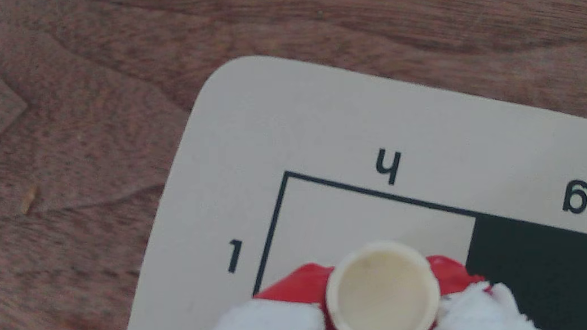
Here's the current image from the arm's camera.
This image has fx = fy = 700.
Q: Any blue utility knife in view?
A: Nope.
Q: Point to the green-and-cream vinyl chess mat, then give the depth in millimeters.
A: [312, 115], 139 mm
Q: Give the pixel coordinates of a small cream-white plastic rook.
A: [382, 299]
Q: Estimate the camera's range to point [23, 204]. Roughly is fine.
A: Around 146 mm.
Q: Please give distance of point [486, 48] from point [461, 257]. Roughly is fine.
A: About 43 mm.
